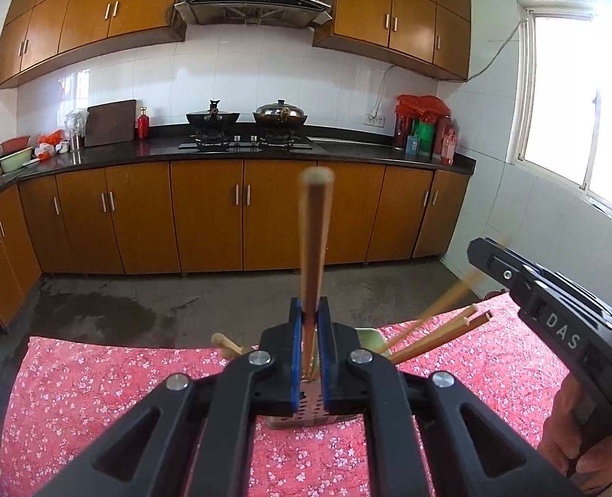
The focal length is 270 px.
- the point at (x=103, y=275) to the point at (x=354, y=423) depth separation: 1.05 m.
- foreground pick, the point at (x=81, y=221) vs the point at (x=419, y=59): The point at (x=81, y=221).
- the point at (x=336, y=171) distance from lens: 1.35 m.
